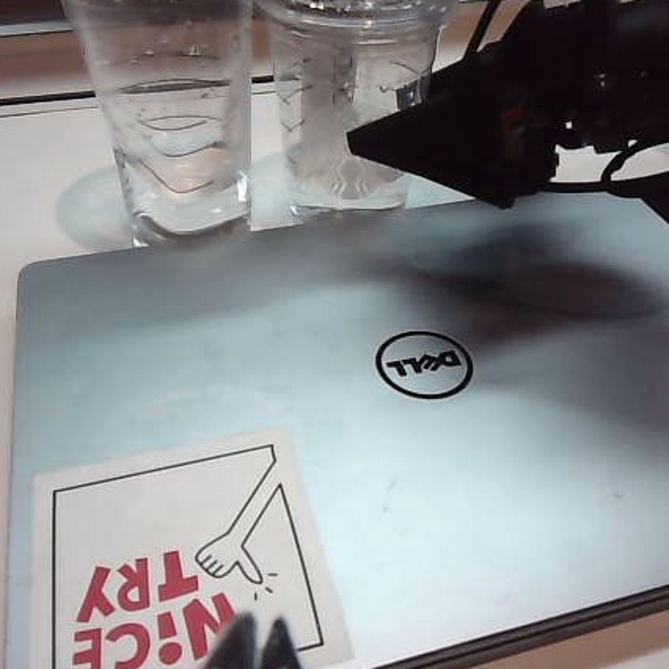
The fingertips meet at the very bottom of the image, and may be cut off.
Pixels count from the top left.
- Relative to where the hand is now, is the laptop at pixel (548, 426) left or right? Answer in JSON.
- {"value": "right"}
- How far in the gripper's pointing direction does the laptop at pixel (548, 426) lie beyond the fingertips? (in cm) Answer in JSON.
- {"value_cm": 16}
